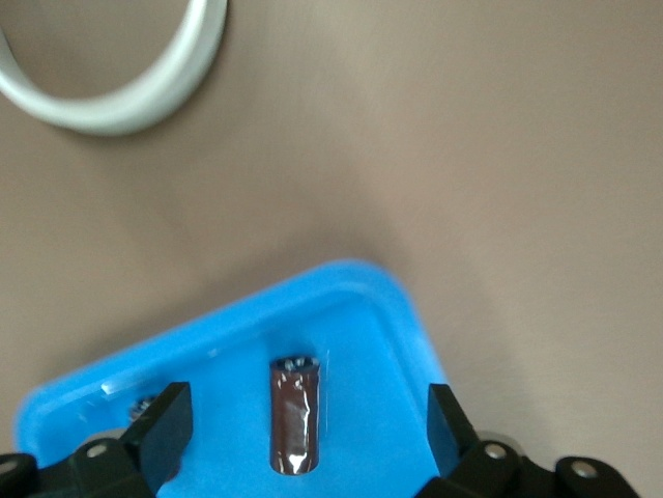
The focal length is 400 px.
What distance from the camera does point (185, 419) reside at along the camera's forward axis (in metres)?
0.146

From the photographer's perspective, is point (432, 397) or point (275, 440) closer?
point (432, 397)

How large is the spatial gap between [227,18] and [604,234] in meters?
0.245

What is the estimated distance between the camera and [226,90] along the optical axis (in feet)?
0.781

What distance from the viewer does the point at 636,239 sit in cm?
21.2

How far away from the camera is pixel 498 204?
0.725 feet

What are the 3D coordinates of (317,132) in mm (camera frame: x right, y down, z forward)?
(-10, -70, 232)

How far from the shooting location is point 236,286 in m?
0.247

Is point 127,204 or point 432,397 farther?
point 127,204

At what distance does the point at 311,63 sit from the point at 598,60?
153mm

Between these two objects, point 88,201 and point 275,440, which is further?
point 88,201

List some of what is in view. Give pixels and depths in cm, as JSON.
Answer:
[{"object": "dark brown cylindrical electrolytic capacitor", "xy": [293, 429], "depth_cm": 21.6}]

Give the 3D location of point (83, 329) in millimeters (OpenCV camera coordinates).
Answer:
(-168, 51, 266)

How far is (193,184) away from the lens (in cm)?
24.6

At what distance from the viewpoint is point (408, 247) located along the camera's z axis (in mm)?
230

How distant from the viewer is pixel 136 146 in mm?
250

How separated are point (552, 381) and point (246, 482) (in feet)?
0.640

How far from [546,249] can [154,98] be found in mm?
236
